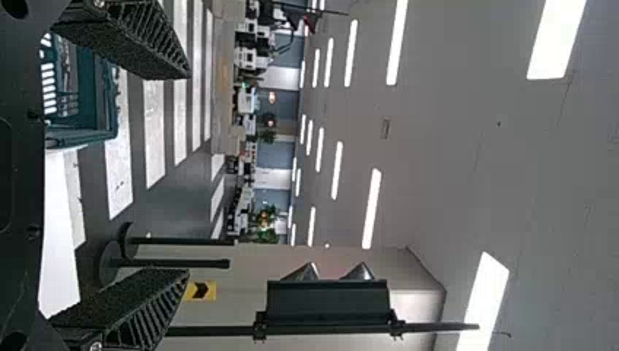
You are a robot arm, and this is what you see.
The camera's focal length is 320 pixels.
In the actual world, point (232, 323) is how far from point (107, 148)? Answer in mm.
roughly 1629 millimetres

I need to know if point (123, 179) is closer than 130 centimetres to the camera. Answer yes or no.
No.

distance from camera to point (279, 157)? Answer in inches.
It's 463.8 inches away.

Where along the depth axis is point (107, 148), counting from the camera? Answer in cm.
Its depth is about 223.2 centimetres.

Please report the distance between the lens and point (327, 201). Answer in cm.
The depth is 760.0 centimetres.

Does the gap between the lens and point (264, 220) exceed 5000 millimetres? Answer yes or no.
Yes.

